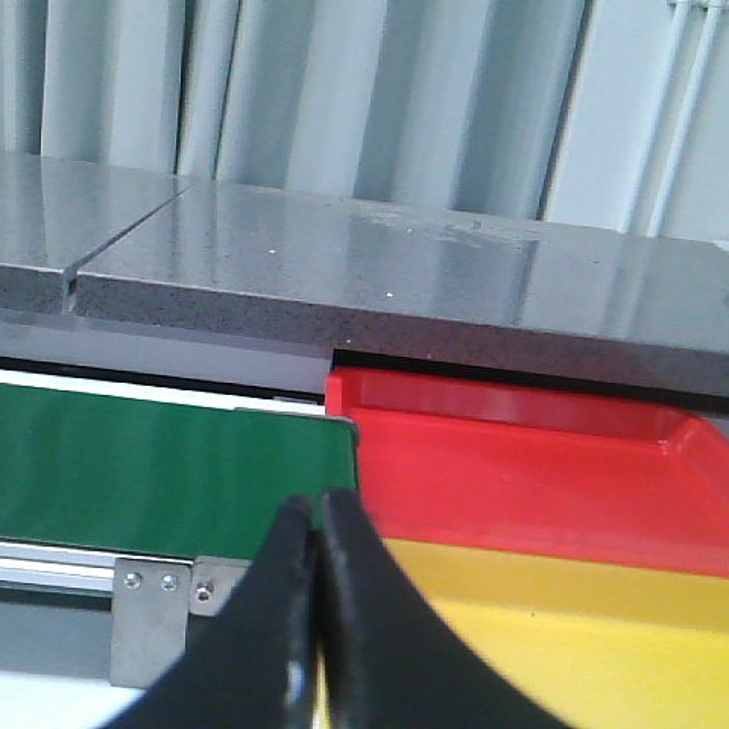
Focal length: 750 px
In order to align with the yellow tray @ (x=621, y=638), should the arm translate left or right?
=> right
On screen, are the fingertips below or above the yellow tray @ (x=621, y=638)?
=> above
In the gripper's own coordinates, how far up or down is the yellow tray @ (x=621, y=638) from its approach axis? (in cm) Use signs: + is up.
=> -22.1
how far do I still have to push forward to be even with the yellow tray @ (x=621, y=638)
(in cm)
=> 23.1
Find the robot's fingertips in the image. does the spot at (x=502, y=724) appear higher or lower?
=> lower
